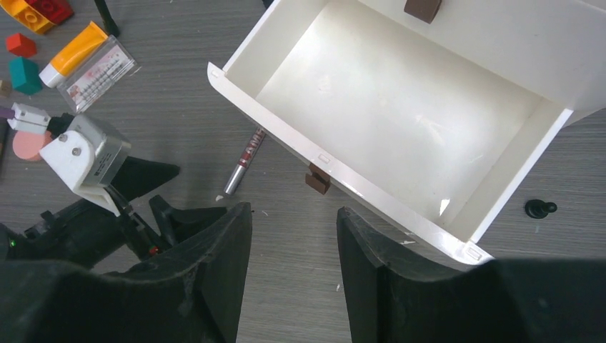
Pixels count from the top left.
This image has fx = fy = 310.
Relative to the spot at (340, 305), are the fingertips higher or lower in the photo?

higher

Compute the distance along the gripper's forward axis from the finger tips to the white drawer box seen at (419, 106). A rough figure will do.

15 cm

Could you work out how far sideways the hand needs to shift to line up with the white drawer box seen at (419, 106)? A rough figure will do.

right by 12 cm

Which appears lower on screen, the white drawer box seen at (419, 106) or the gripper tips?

the gripper tips

